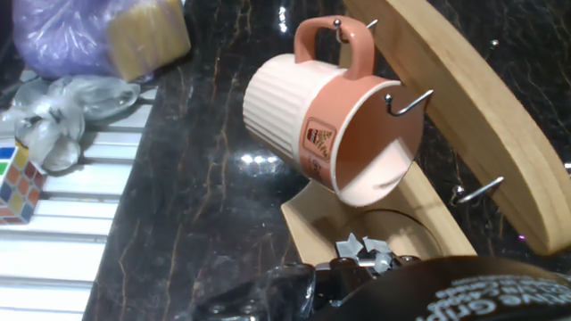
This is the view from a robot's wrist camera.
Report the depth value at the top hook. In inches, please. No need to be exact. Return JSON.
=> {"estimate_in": 9}
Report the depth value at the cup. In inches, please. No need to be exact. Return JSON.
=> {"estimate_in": 9}
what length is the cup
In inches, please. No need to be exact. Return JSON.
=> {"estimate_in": 5}
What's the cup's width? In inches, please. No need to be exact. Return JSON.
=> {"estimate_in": 3}
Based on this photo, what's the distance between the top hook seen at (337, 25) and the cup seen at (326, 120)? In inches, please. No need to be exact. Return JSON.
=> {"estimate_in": 2}
